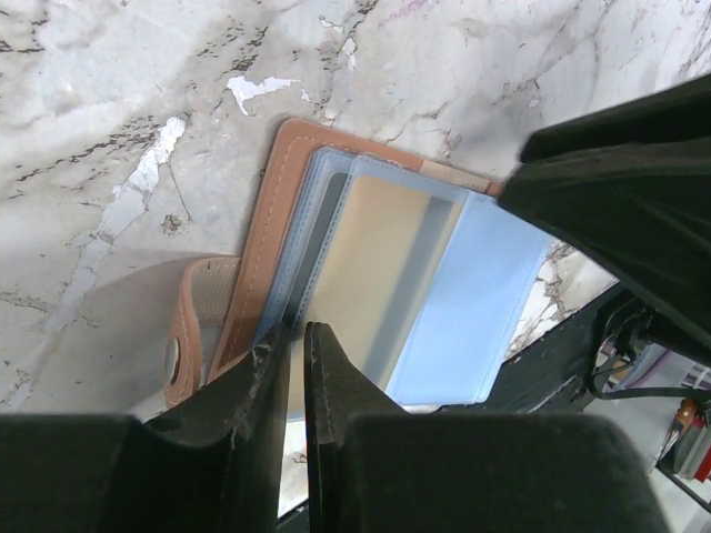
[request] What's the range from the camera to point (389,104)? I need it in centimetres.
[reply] about 15.2 cm
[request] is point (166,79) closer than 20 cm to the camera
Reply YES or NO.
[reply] YES
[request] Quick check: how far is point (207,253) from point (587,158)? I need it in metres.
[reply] about 0.110 m
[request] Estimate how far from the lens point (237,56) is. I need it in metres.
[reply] about 0.115 m
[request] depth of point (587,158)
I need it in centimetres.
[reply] about 13.9 cm
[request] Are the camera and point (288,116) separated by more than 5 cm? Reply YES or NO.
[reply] YES
